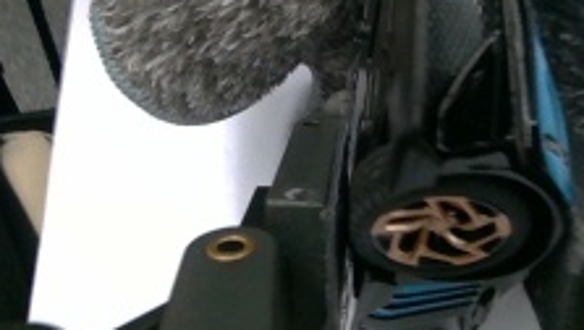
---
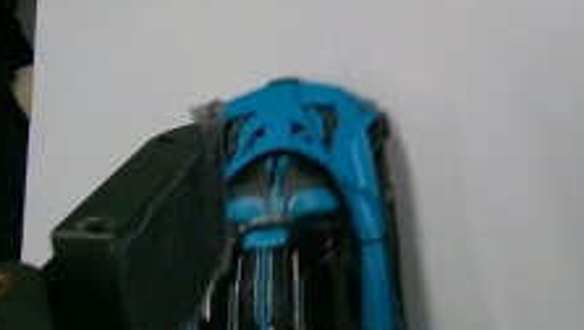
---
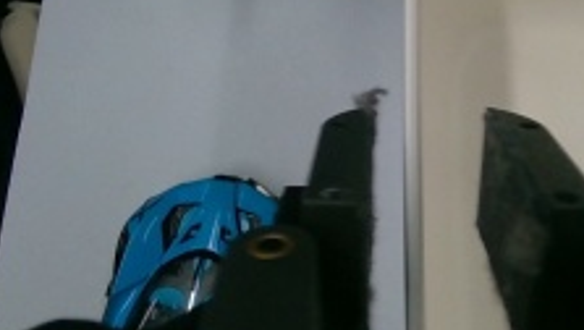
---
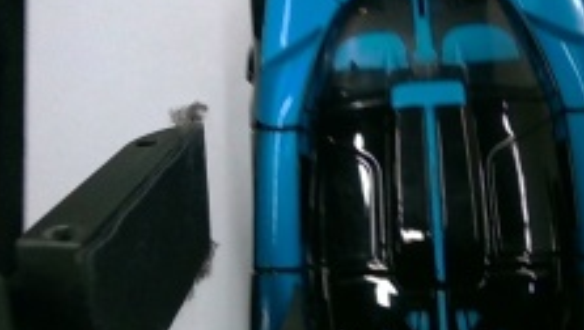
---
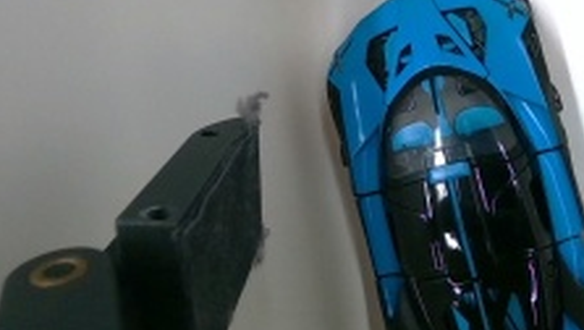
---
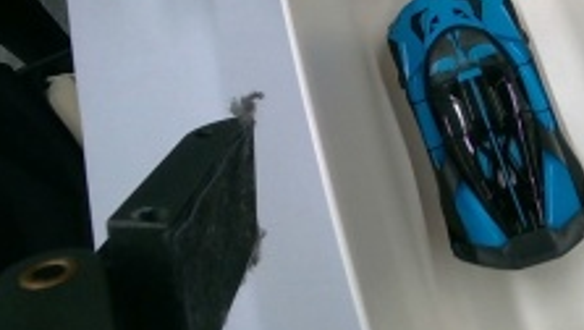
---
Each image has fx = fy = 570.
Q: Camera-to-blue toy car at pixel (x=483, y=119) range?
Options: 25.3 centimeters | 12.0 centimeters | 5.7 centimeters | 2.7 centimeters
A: 25.3 centimeters
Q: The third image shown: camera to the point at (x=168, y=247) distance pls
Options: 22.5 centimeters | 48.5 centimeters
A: 22.5 centimeters
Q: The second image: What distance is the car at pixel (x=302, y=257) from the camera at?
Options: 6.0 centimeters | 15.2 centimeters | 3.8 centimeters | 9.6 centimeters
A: 15.2 centimeters
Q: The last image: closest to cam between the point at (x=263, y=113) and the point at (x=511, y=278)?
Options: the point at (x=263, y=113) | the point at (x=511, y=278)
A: the point at (x=511, y=278)
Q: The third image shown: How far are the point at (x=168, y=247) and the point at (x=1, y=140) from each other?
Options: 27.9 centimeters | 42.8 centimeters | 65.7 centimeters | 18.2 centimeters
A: 18.2 centimeters
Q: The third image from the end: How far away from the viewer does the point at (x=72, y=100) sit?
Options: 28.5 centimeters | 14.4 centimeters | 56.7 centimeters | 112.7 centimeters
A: 14.4 centimeters
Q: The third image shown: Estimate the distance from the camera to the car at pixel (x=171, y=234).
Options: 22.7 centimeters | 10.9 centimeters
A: 22.7 centimeters
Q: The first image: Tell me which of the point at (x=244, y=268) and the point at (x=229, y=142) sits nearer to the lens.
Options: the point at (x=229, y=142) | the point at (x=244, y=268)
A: the point at (x=244, y=268)
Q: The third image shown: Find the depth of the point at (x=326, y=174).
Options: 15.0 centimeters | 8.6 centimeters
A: 8.6 centimeters
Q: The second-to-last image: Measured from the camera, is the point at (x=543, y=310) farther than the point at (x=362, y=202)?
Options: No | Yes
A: No
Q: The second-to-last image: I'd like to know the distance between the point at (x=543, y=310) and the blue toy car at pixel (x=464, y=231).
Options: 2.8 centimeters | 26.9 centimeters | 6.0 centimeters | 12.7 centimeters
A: 2.8 centimeters
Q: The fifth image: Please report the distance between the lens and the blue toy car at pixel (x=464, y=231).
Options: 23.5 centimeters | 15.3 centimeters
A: 15.3 centimeters
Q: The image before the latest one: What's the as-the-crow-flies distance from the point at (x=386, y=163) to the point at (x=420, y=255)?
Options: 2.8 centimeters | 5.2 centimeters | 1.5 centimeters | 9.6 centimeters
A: 2.8 centimeters
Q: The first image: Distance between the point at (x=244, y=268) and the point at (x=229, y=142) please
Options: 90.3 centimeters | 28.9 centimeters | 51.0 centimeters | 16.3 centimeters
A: 16.3 centimeters
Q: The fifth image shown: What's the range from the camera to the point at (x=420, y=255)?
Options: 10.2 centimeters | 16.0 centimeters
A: 16.0 centimeters
